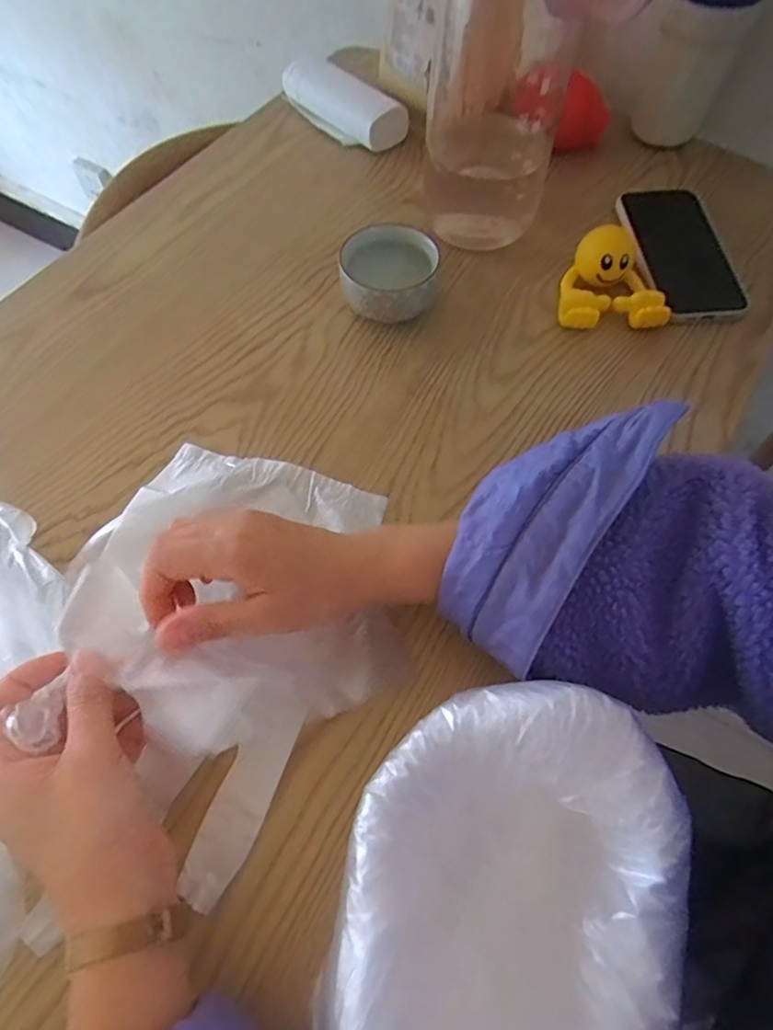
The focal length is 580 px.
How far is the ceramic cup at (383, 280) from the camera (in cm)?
49.1
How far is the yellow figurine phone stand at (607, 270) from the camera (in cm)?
50.2
